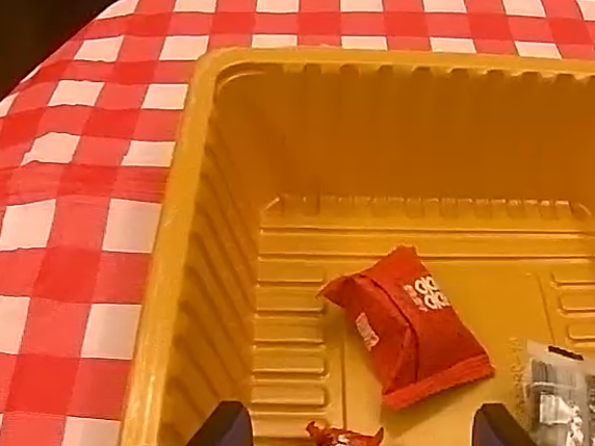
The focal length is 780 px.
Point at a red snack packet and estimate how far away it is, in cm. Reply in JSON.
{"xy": [416, 340], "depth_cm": 27.5}
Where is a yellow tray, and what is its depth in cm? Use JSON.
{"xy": [561, 199], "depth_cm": 36.3}
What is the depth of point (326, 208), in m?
0.353
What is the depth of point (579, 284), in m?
0.330
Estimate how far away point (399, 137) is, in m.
0.345
